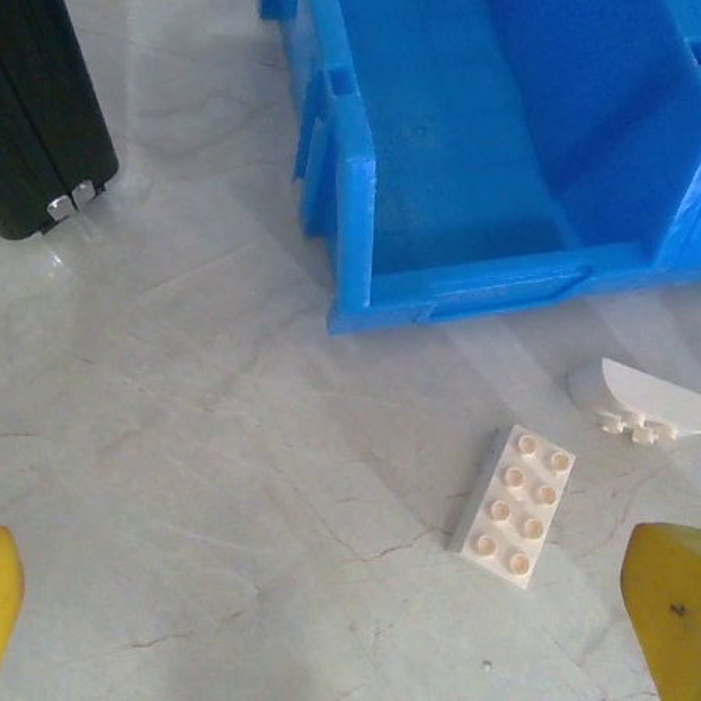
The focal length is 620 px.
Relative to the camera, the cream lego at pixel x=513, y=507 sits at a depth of 10 inches.
